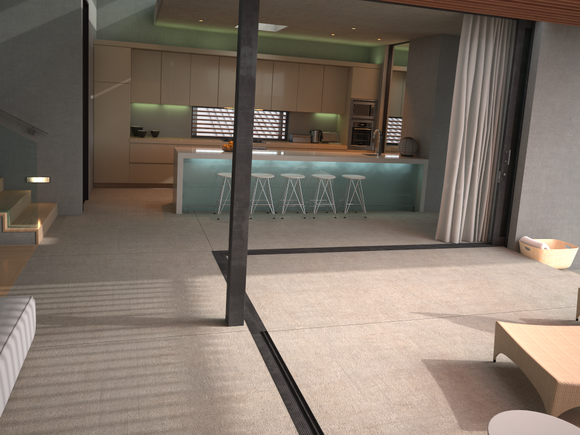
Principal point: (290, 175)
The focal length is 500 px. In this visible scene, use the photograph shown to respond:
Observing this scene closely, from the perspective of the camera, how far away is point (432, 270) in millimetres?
5496

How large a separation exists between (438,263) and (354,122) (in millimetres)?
4834

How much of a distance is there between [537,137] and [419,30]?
2.65 m

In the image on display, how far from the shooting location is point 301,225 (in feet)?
23.3

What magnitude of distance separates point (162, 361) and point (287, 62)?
739 centimetres

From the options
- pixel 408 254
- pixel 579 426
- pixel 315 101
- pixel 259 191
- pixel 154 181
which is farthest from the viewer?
pixel 315 101

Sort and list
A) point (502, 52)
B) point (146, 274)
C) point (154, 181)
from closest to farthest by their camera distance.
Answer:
point (146, 274) < point (502, 52) < point (154, 181)

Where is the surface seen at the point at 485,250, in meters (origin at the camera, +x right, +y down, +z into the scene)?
(2.50, 0.96, 6.42)

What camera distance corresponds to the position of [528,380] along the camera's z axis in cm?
333

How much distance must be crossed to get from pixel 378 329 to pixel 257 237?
104 inches

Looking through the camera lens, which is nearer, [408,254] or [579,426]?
[579,426]

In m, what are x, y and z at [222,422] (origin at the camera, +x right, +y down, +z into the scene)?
(-0.36, 1.32, 2.67)

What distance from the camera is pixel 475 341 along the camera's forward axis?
151 inches

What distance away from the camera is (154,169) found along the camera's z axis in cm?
911

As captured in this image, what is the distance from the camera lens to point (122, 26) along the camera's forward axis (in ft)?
30.0

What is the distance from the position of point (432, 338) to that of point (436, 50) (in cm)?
564

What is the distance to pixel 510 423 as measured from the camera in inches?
86.6

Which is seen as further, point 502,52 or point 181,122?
point 181,122

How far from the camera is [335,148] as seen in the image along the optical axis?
10.1 metres

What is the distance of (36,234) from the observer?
5.47 m

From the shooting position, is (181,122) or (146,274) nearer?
(146,274)

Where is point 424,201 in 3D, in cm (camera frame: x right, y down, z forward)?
(228, 44, 849)

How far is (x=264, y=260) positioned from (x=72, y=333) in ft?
7.58
